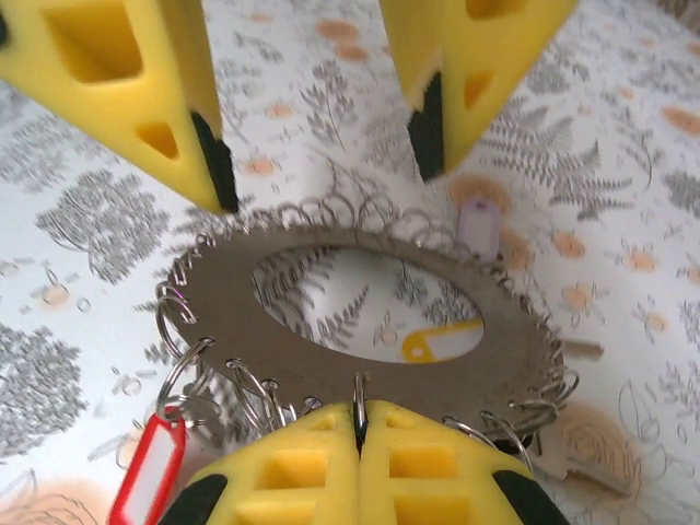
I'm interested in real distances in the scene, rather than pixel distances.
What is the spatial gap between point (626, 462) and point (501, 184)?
0.535 feet

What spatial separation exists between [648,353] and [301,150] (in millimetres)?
214

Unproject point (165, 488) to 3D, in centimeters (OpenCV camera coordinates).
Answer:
(-5.5, 6.6, 12.3)

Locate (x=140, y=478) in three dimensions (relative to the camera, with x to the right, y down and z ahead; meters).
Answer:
(-0.062, 0.063, 0.124)

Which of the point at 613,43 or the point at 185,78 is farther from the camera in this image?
the point at 613,43

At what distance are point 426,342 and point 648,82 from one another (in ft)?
1.230

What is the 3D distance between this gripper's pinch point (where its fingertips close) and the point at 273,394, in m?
0.032

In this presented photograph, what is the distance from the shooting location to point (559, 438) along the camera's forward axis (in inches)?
6.58

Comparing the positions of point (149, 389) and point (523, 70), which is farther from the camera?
point (149, 389)

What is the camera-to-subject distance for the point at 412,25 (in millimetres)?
78

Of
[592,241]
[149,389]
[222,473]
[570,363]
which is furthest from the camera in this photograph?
[592,241]

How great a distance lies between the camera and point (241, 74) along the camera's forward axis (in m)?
0.304

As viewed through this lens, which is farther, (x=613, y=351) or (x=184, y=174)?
(x=613, y=351)

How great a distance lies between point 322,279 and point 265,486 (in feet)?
0.460

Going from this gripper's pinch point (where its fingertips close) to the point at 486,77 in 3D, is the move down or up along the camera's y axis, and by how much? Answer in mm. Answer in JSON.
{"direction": "up", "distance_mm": 65}

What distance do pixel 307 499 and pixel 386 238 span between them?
172mm

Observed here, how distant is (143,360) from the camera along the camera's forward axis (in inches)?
6.58

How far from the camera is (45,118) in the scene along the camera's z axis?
0.247 meters

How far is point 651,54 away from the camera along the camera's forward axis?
437mm

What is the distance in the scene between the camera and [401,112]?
0.302 meters

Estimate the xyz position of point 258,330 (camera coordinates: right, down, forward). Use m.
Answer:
(-0.032, 0.023, 0.146)

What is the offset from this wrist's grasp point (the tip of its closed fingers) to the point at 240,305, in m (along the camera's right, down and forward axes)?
(-0.042, -0.020, 0.062)

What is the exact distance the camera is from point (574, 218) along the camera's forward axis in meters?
0.257

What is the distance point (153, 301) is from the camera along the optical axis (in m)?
0.184

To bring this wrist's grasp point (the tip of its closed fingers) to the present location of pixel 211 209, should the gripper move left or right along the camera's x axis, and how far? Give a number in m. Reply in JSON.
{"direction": "left", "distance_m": 0.026}

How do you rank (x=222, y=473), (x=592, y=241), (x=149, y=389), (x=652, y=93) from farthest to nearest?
1. (x=652, y=93)
2. (x=592, y=241)
3. (x=149, y=389)
4. (x=222, y=473)

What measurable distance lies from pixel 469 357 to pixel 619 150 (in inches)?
9.45
